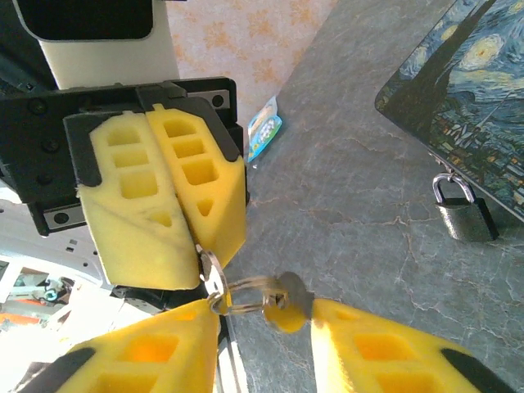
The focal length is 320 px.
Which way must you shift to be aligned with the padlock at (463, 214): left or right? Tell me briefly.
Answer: Right, as far as I can tell.
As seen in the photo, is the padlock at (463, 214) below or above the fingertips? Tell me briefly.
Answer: The padlock at (463, 214) appears above the fingertips in the photo.
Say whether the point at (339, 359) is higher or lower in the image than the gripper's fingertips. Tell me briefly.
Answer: In the image, the point at (339, 359) appears lower than the gripper's fingertips.
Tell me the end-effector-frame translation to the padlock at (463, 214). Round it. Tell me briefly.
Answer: Go 0.13 m right, 0.03 m down and 0.11 m forward.
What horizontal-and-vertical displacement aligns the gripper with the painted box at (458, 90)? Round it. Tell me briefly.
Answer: About 0.12 m right and 0.04 m up.
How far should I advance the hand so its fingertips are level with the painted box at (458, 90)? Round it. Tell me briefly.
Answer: Roughly 0.13 m.
